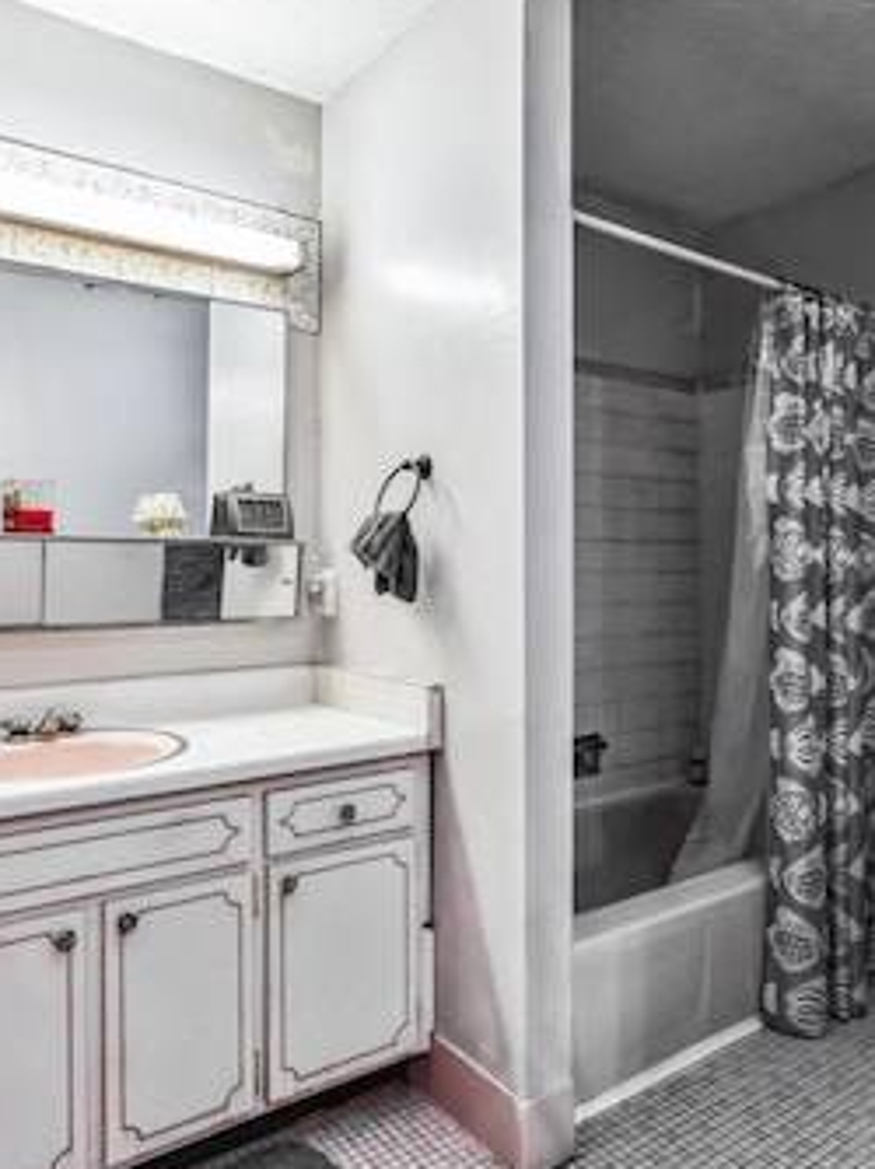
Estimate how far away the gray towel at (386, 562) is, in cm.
205.3
